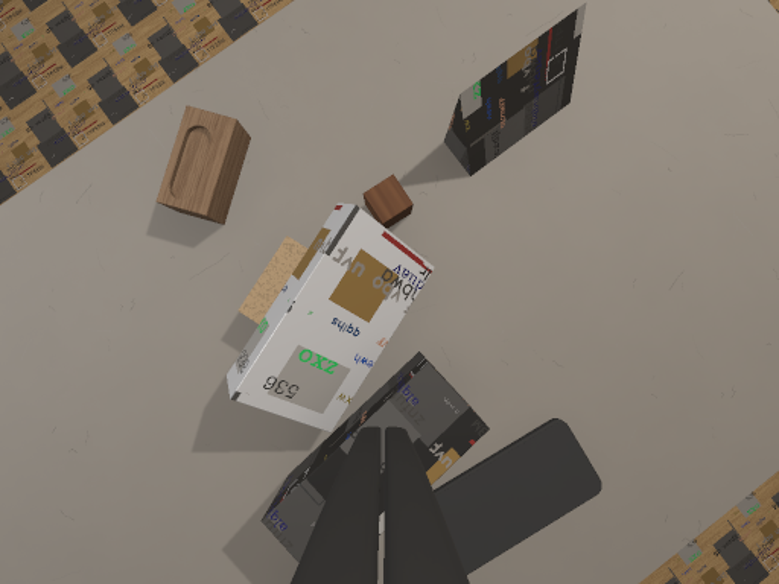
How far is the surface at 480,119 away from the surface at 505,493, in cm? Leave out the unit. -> 31.0
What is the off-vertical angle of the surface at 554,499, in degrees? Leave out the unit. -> 90
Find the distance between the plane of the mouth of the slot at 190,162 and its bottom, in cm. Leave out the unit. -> 0.5
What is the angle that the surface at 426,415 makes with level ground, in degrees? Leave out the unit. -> 0
